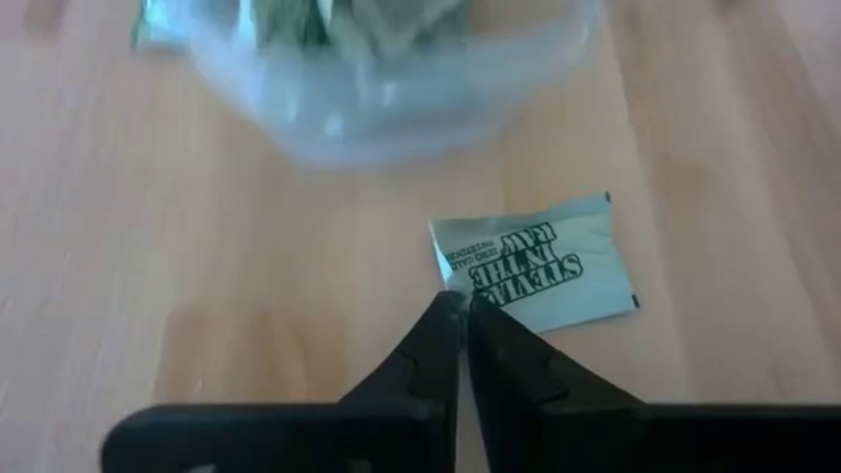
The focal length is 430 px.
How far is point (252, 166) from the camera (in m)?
0.106
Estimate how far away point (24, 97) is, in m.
0.105
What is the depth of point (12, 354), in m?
0.086
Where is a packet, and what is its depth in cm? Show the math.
Pixel: (539, 262)
Opposite edges: (445, 283), (619, 255)
Span in pixels = √((619 - 445)² + (283 - 255)²) = 176 px
Real span ≈ 4.6 cm
Distance = focal length · real span / span in pixels = 430 · 4.6 / 176 = 11.2 cm
